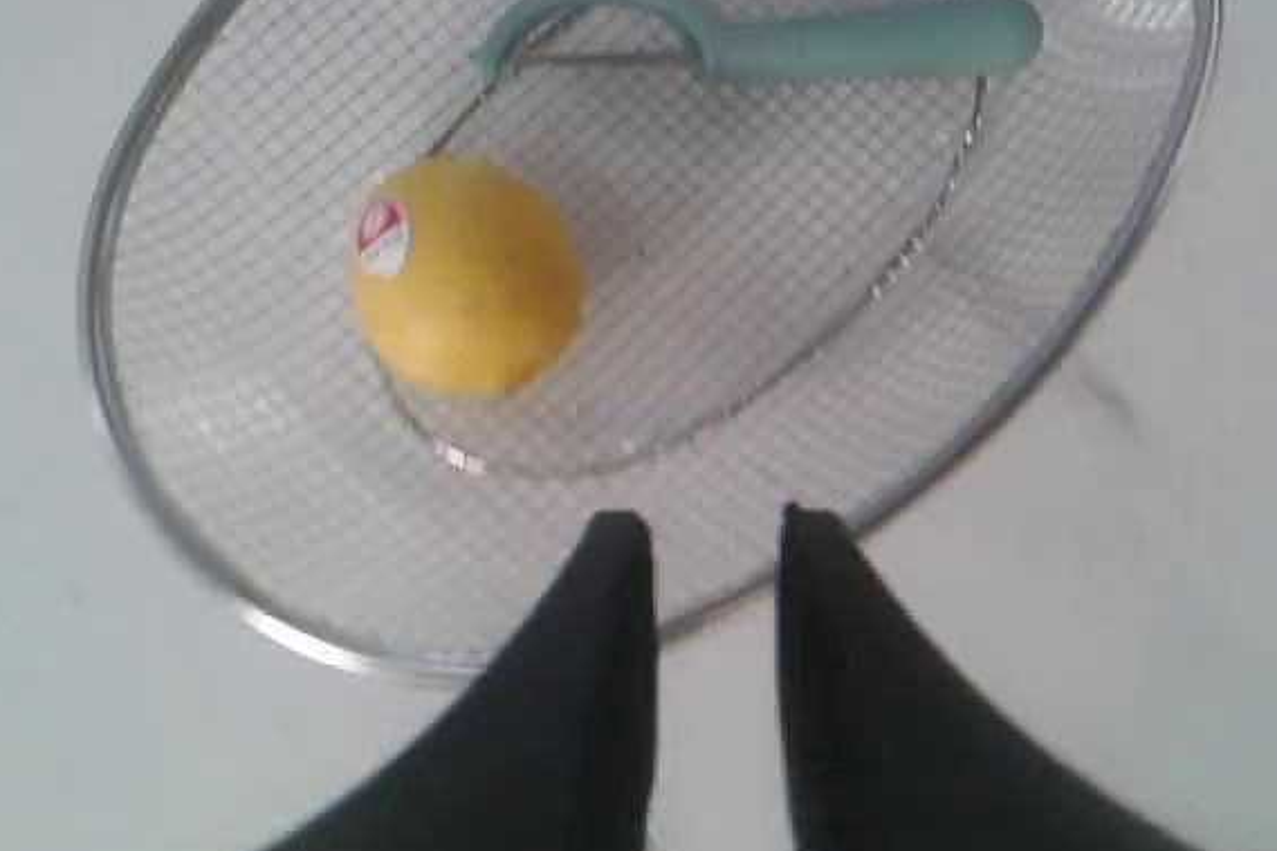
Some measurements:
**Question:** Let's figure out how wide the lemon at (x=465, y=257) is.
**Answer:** 5.8 cm

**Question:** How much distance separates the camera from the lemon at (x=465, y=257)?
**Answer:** 26.9 cm

